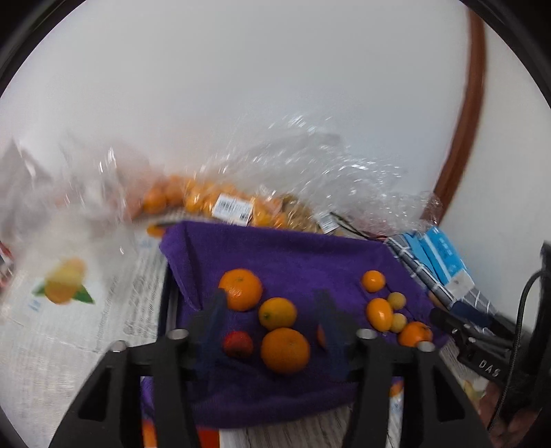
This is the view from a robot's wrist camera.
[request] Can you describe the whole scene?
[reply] A container lined with purple cloth sits on a light surface and holds several round orange, yellow and red fruits. Behind it are clear plastic bags, some with orange fruit inside, and a black camera is visible at the right. Dark gripper fingers reach in from the bottom of the view.
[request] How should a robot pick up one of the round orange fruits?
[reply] Gently, with a light grip to avoid bruising
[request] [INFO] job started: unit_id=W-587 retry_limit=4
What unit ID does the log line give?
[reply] W-587
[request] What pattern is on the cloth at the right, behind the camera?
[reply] Dark and white stripes or checks
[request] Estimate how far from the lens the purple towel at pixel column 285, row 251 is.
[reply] 285 mm
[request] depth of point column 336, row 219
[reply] 368 mm
